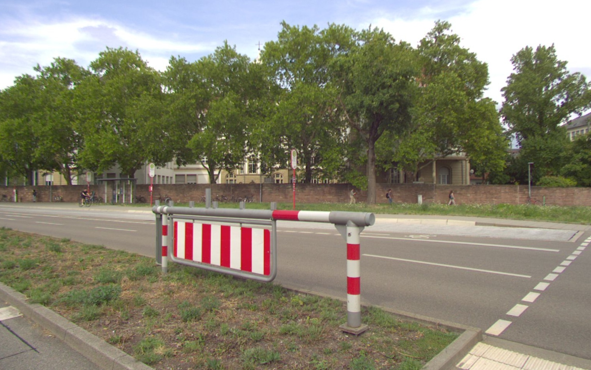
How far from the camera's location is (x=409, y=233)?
1197 centimetres

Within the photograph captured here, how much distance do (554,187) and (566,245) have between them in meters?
41.3

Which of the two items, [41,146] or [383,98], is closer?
[383,98]

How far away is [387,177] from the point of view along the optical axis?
53439 millimetres

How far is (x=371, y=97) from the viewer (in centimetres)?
2230

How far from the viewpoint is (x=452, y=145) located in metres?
46.8

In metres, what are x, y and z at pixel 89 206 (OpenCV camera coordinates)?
(-20.33, 2.04, 38.16)

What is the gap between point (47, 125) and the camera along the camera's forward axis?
41604 mm

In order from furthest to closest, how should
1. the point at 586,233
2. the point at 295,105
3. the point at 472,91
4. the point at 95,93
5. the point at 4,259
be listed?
the point at 95,93
the point at 472,91
the point at 295,105
the point at 586,233
the point at 4,259

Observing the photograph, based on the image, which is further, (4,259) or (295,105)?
(295,105)

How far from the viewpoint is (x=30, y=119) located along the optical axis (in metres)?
44.1

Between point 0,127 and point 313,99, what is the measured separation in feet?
113

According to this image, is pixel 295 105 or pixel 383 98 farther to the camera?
pixel 295 105

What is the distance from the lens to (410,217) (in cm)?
1627

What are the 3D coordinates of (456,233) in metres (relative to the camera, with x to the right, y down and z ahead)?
(4.81, 1.39, 11.57)

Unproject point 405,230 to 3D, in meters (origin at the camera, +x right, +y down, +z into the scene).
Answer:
(3.60, 1.46, 12.69)

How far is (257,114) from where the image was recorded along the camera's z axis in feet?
144

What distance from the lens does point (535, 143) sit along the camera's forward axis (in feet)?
179

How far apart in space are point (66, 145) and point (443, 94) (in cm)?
4169

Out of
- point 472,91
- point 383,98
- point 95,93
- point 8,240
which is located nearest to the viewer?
point 8,240

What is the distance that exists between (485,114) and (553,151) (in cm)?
2295

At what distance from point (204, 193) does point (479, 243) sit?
38074 mm

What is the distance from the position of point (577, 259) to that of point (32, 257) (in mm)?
10228
